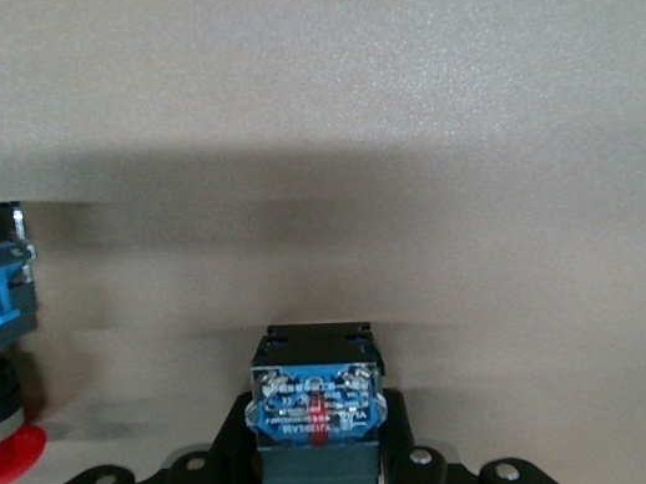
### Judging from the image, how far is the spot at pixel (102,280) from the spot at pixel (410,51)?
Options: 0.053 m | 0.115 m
0.115 m

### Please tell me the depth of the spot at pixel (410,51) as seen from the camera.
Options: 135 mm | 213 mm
135 mm

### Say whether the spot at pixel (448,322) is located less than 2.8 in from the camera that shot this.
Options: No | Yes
No

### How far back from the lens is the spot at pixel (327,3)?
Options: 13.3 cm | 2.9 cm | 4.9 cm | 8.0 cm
13.3 cm

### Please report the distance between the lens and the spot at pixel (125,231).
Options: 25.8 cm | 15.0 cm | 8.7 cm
15.0 cm

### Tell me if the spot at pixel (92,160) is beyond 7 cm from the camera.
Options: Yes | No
Yes

